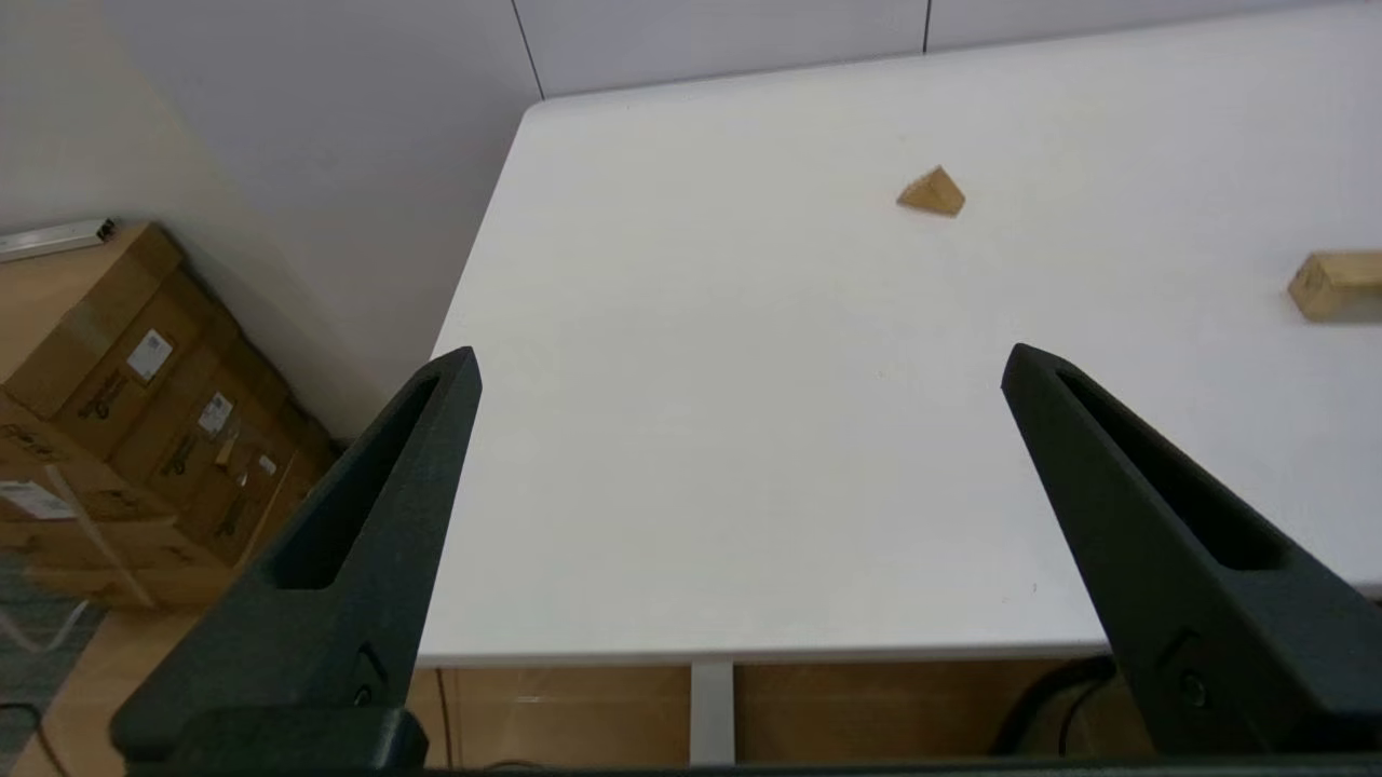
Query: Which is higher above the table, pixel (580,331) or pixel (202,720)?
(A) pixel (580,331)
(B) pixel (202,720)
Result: (B) pixel (202,720)
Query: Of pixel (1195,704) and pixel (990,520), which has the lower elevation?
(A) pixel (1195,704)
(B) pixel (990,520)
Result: (B) pixel (990,520)
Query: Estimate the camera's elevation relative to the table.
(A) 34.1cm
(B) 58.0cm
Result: (A) 34.1cm
